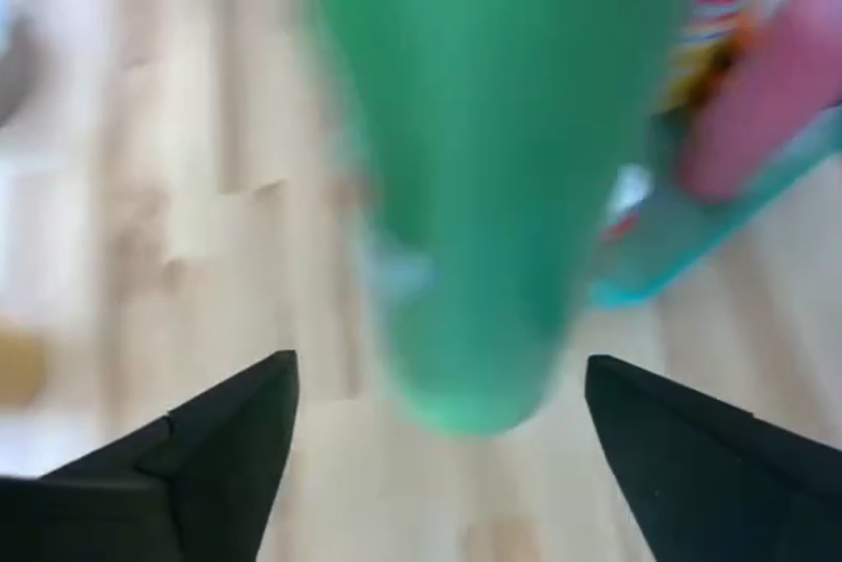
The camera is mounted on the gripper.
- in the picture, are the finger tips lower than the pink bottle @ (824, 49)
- Yes.
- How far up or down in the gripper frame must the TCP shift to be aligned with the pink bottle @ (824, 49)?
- 0.075 m up.
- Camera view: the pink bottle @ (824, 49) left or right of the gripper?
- Right.
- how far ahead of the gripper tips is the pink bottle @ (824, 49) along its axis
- About 0.116 m.
